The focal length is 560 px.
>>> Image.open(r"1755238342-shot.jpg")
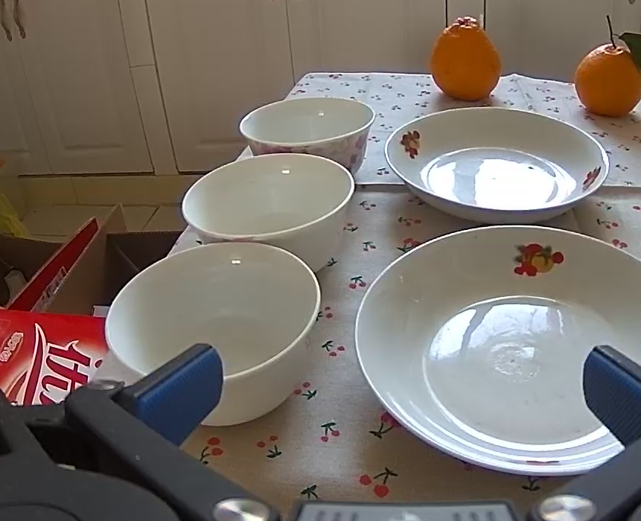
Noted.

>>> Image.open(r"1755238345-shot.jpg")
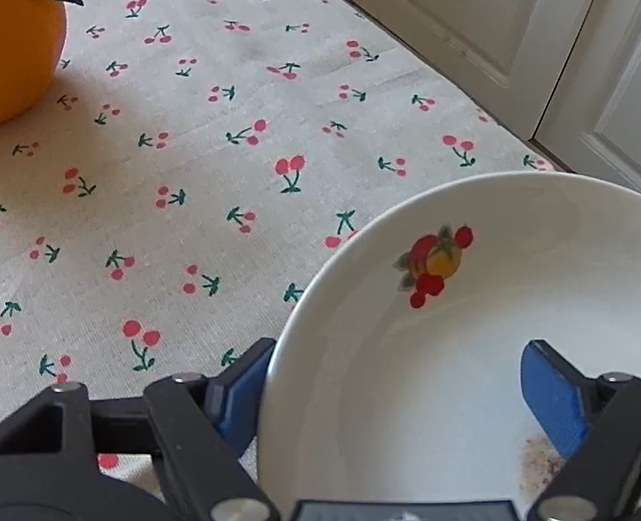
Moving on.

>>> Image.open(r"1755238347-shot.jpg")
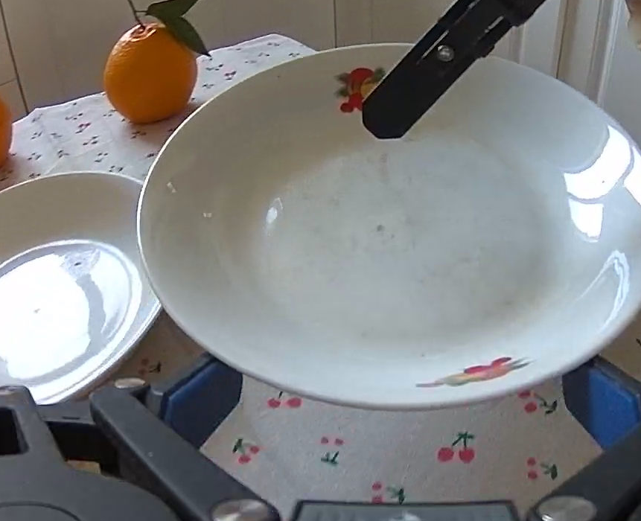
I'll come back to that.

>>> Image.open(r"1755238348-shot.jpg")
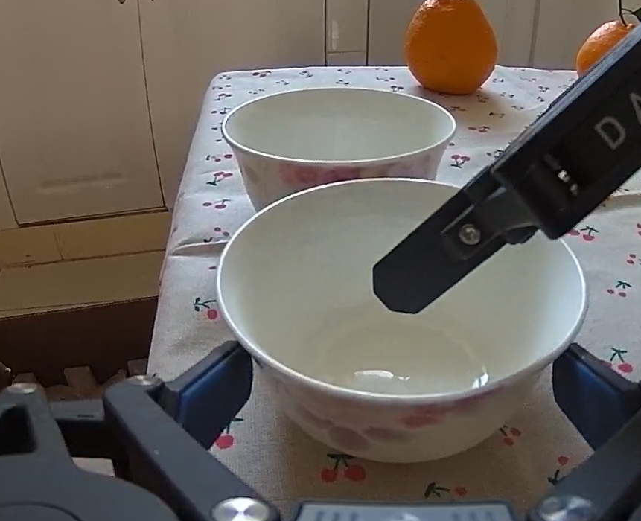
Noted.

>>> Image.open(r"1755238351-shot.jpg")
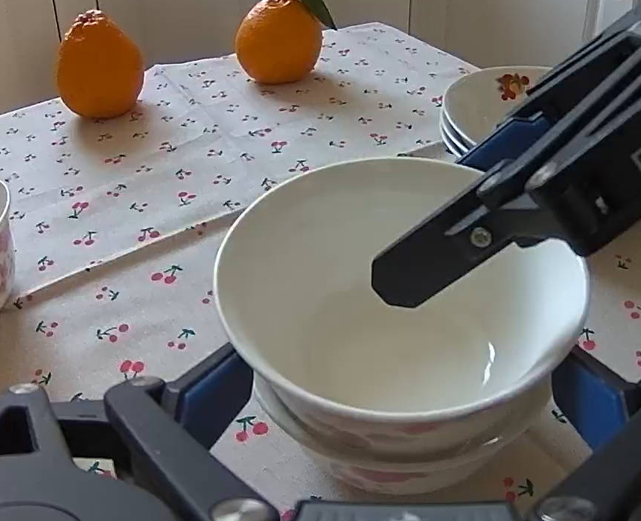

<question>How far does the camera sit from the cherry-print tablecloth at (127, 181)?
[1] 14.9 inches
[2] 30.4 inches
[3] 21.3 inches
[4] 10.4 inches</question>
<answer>1</answer>
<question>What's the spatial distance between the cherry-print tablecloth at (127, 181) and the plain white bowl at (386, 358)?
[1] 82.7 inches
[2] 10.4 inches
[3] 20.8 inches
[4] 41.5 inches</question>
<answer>2</answer>
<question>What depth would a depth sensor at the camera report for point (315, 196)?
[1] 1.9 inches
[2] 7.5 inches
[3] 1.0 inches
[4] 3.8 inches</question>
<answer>2</answer>
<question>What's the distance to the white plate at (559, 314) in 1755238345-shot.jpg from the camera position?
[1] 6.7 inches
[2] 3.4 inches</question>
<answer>1</answer>
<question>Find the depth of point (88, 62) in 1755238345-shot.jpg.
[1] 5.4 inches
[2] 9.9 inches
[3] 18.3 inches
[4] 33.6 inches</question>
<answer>2</answer>
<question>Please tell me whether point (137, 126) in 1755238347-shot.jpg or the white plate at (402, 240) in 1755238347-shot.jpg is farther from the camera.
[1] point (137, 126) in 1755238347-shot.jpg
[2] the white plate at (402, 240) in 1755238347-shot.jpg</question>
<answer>1</answer>
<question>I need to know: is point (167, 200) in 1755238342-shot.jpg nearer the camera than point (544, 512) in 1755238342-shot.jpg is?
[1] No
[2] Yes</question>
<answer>1</answer>
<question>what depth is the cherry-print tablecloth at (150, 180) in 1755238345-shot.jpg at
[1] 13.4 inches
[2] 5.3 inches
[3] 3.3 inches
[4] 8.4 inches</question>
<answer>4</answer>
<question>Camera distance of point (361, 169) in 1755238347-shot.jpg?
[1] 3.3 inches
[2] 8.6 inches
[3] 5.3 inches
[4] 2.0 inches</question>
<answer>2</answer>
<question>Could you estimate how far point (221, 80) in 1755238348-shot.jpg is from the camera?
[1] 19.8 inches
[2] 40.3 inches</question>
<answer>1</answer>
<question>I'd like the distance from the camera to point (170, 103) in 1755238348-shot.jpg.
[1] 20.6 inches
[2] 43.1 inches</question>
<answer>2</answer>
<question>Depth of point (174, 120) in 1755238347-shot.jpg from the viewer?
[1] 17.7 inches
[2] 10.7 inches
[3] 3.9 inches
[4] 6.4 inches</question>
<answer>1</answer>
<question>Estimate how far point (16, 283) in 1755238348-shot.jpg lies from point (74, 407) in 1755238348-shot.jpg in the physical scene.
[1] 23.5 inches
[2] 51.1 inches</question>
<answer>2</answer>
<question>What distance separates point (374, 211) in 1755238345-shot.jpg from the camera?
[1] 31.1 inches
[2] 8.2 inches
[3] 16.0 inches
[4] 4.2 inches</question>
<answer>2</answer>
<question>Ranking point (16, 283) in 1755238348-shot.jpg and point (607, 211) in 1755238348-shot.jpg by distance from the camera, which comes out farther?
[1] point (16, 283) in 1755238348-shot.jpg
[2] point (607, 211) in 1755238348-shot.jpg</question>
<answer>1</answer>
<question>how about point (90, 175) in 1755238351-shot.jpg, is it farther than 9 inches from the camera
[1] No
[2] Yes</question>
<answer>2</answer>
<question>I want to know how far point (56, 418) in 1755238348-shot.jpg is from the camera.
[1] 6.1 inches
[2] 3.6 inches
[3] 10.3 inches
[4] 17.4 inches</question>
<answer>2</answer>
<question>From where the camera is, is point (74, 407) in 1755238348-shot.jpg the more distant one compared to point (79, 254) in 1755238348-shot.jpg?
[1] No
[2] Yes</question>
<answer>1</answer>
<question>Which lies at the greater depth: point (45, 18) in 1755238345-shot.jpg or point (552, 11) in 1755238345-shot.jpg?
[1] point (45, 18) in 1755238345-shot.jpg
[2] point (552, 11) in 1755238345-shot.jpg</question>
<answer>2</answer>
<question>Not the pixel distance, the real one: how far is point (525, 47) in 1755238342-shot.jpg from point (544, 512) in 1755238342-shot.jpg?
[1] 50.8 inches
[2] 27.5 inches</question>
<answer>1</answer>
